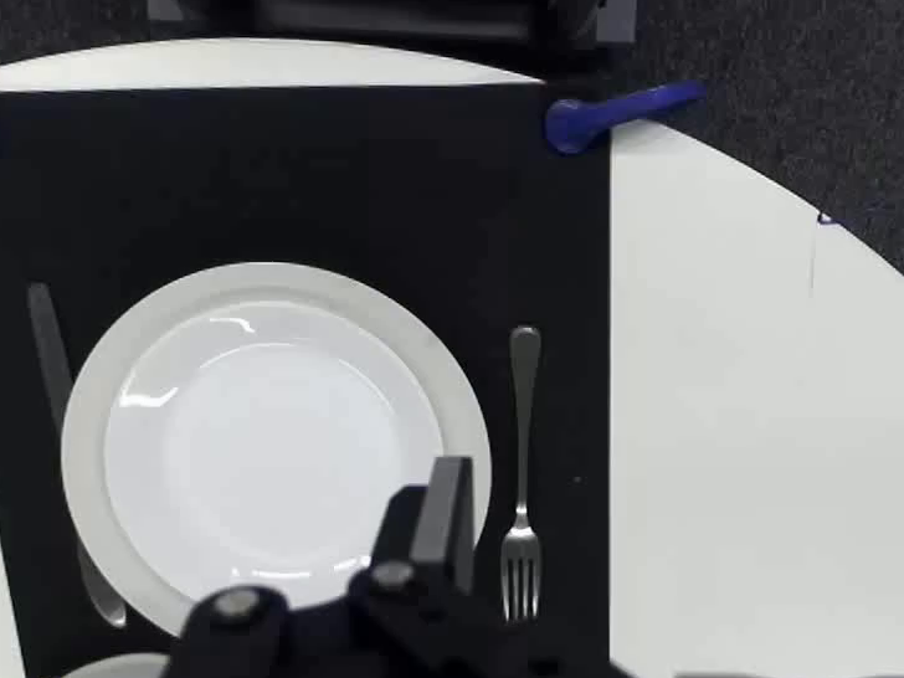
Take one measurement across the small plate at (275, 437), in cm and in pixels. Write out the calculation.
True span ≈ 23.8 cm
Opposite edges: (78, 533), (439, 340)
Apparent span = sqrt((439 - 78)^2 + (533 - 340)^2) = 409 px
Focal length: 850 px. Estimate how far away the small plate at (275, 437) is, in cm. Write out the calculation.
Depth = focal length * true span / apparent span = 850 * 23.8 / 409 = 49.5 cm
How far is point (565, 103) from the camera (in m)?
0.471
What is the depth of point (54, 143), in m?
0.465
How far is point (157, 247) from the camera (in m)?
0.483
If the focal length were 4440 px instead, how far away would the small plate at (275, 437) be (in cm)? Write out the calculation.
Depth = focal length * true span / apparent span = 4440 * 23.8 / 409 = 258.4 cm
